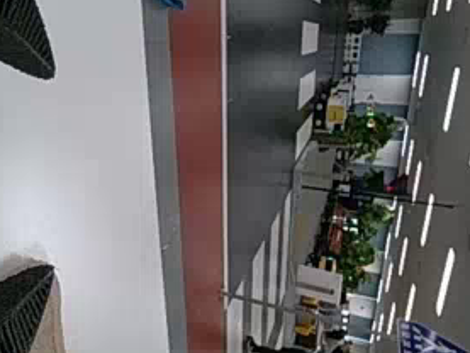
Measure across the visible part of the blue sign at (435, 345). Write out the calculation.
Real size: about 43.1 cm
Edges: (399, 345), (457, 345)
Size in pixels = 457 - 399 = 58 px
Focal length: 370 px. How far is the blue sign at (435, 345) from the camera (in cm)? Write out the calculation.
Distance = focal length * real size / size in pixels = 370 * 43.1 / 58 = 274.9 cm
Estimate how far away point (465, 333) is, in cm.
494.2
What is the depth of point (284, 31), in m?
4.93
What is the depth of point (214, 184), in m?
3.09
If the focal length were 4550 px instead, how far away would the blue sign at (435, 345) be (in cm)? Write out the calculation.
Distance = focal length * real size / size in pixels = 4550 * 43.1 / 58 = 3381.1 cm
